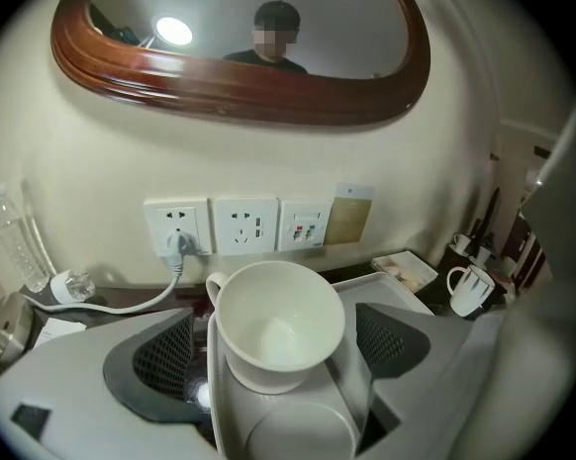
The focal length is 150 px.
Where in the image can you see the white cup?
[277,316]

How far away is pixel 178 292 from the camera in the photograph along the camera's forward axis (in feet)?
0.625

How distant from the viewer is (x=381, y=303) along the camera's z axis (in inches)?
8.39

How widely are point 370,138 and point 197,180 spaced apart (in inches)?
11.38

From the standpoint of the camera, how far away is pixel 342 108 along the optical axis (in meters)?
0.169

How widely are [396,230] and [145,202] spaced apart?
21.06 inches

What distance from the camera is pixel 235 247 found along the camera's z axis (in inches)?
8.46

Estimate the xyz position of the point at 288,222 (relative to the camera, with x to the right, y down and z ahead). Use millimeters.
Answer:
(1, -12, 231)

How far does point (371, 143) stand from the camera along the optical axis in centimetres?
23.4

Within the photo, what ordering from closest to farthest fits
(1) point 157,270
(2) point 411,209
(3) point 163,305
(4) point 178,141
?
(4) point 178,141, (3) point 163,305, (1) point 157,270, (2) point 411,209

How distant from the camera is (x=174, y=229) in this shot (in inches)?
6.69

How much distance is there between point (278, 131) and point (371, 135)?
6.85 inches

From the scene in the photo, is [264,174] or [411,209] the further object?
[411,209]

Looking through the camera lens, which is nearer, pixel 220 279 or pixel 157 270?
pixel 220 279

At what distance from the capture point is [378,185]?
0.278m

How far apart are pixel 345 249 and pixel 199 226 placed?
284 mm

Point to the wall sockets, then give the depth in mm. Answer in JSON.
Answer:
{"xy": [242, 226], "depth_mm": 206}

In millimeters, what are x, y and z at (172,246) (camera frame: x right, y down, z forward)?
(-151, 22, 163)

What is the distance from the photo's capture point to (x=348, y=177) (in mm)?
245
